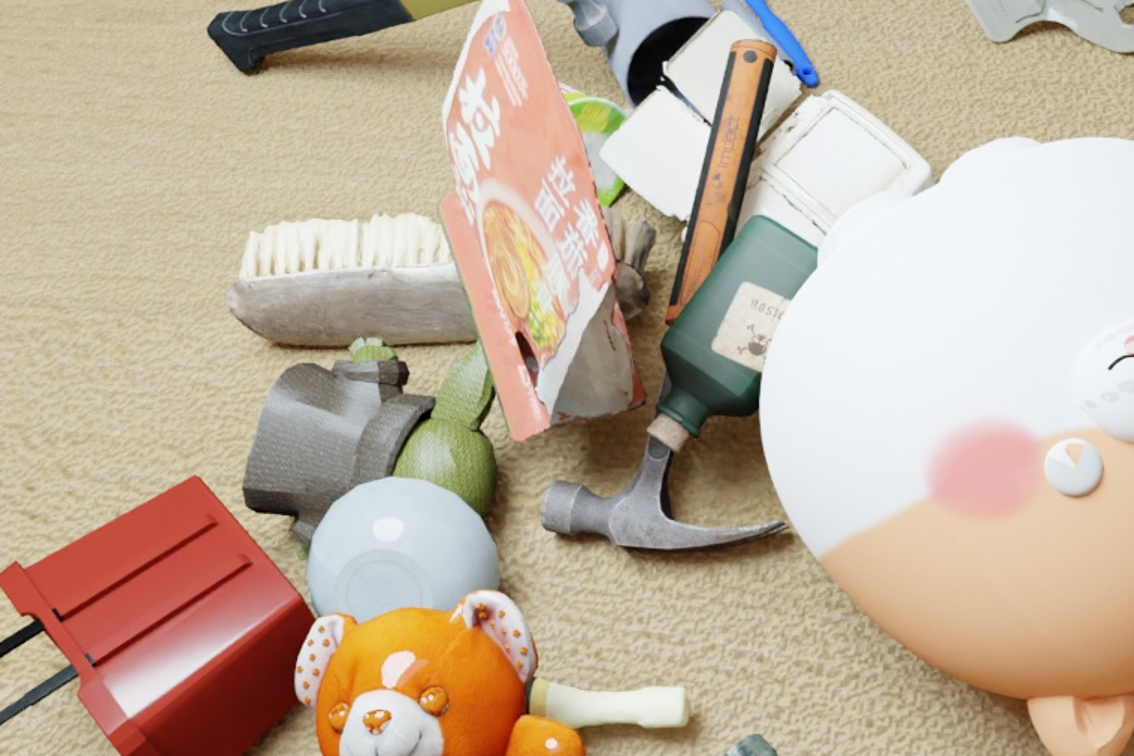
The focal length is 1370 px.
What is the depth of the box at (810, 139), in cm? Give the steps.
Edge pixels: (714, 15), (922, 188)
True size parallel to the image plane ≈ 17.0 cm
Size in pixels = √((922 − 714)² + (188 − 15)²) = 271 px
Depth = focal length × true size / size in pixels = 1370 × 17.0 / 271 = 85.9 cm
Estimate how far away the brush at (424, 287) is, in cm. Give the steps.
Edge pixels: (226, 293), (644, 279)
True size parallel to the image plane ≈ 26.4 cm
Size in pixels = √((644 − 226)² + (293 − 279)²) = 418 px
Depth = focal length × true size / size in pixels = 1370 × 26.4 / 418 = 86.5 cm
